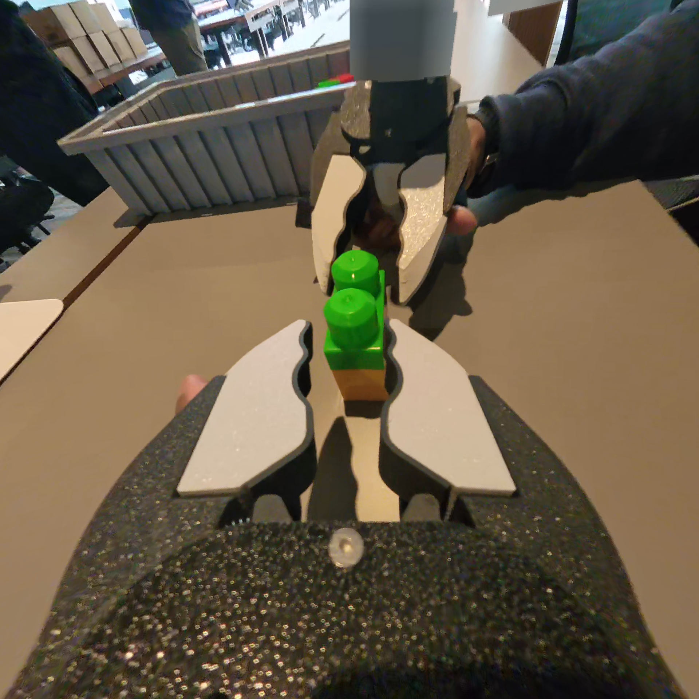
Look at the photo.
range to the surface at (242, 101): 50.7 centimetres.
range to the surface at (282, 198): 39.1 centimetres.
range to the surface at (693, 182): 28.7 centimetres.
range to the surface at (143, 214): 43.0 centimetres.
range to the surface at (286, 366): 9.6 centimetres.
range to the surface at (265, 417): 7.8 centimetres.
